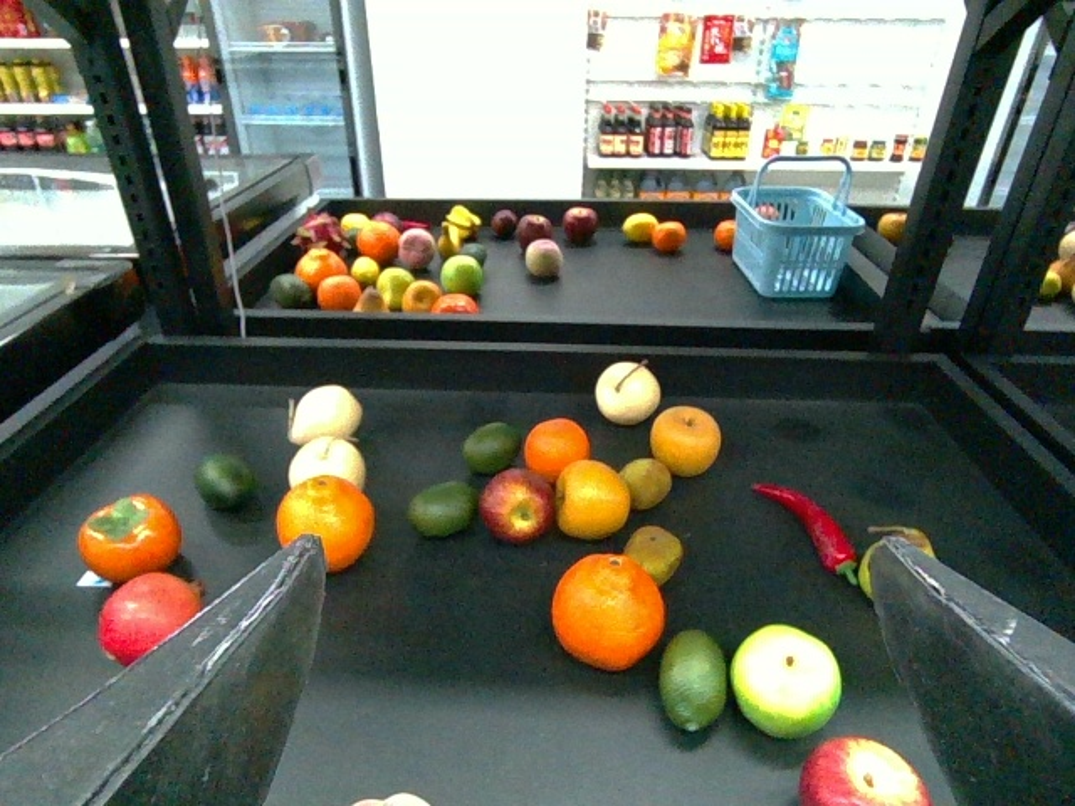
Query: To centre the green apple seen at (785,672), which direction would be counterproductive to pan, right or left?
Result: Left.
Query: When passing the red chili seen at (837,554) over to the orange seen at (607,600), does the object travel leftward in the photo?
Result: Yes.
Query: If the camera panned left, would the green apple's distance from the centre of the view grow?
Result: Yes.
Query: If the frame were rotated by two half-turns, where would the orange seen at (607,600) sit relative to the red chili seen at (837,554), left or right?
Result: Left.
